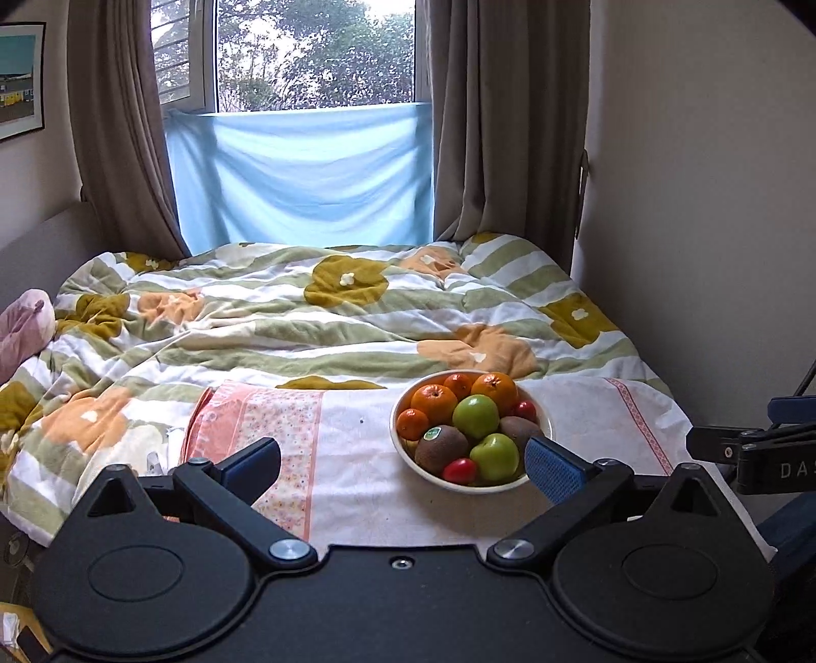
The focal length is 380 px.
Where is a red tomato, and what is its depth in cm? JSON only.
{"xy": [463, 470], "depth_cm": 38.1}
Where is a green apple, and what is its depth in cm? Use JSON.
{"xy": [494, 454], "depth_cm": 38.6}
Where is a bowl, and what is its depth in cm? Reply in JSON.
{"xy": [437, 378], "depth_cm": 51.8}
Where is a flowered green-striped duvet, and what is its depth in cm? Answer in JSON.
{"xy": [148, 332], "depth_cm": 94.8}
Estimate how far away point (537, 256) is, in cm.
120.4
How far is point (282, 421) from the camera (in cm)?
48.7
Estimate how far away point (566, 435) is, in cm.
46.8
